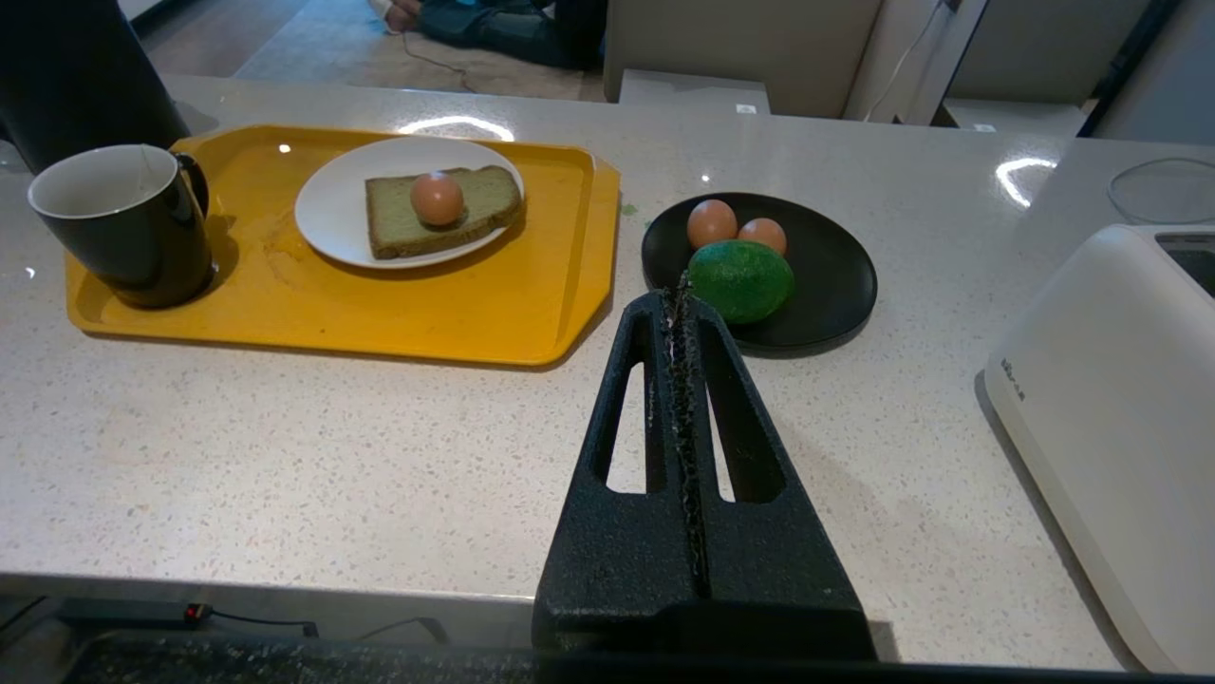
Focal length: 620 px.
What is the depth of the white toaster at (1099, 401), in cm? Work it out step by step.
Actual span ~ 21.0 cm
Edge pixels: (1099, 230), (1099, 598)
Span in pixels = 598 - 230 = 368 px
Distance from the camera = focal length * actual span / span in pixels = 620 * 21.0 / 368 = 35.4 cm
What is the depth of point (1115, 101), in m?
1.002
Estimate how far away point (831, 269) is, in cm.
53.9
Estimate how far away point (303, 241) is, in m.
0.541
